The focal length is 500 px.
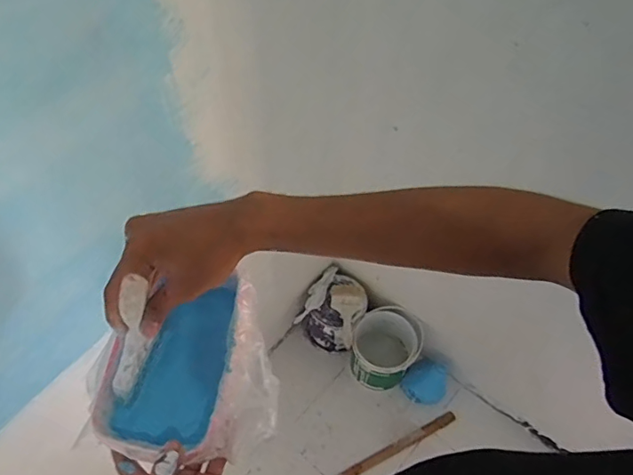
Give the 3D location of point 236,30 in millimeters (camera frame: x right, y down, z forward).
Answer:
(-105, -272, 654)

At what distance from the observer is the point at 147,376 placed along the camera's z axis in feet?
1.616

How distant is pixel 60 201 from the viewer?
594 mm

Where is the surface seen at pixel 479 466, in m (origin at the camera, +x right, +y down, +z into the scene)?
(0.462, 0.649, 1.409)

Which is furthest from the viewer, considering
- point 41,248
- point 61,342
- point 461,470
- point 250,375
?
point 461,470

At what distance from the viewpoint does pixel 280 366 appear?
1.487 metres

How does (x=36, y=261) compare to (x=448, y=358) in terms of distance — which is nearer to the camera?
(x=36, y=261)

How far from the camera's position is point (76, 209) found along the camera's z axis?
62.0 cm

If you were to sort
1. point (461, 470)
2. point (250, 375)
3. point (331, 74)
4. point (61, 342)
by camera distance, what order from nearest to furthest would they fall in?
1. point (250, 375)
2. point (331, 74)
3. point (61, 342)
4. point (461, 470)

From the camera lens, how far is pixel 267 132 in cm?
75.8

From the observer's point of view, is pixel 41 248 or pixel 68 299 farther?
pixel 68 299

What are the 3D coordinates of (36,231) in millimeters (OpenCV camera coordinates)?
(-334, -7, 594)

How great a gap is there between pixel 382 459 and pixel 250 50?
1.157 metres

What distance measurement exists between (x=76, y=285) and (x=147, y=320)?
36.5 centimetres

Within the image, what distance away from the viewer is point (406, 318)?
1.426 m

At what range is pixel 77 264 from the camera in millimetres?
682

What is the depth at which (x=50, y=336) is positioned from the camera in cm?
73.0

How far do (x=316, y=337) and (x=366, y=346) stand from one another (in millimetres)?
154

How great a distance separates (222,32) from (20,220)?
34.2 centimetres

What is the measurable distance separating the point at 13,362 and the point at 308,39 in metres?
0.608

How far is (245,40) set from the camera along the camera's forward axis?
2.176 ft

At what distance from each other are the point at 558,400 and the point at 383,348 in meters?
0.498
